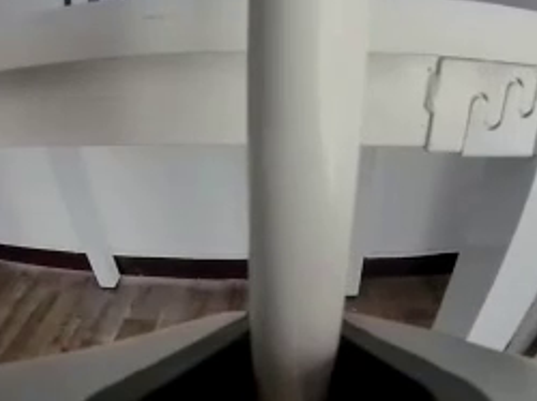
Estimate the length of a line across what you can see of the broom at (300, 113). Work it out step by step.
Physical size ≈ 2.2 cm
Edges: (247, 113), (361, 115)
Size in the image = sqrt((361 - 247)^2 + (115 - 113)^2) = 114 px
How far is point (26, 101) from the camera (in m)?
0.141
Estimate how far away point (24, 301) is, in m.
0.771
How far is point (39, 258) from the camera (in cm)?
89.5
